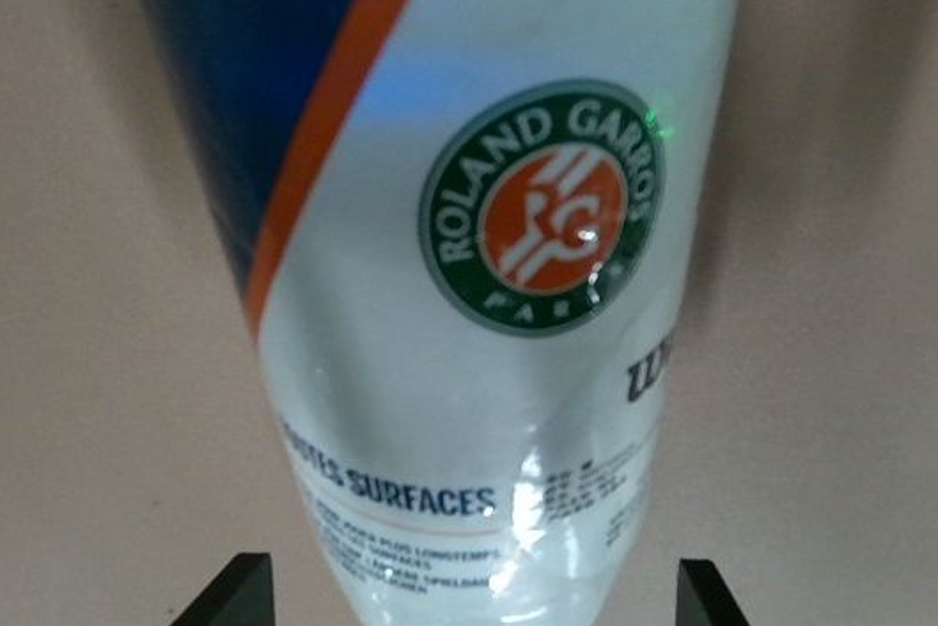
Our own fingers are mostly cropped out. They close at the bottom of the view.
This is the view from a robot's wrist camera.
Operator: Does the robot need to move its hand up or down, as its camera sees things, to point at the ball can at pixel (461, 259)?
Robot: Up
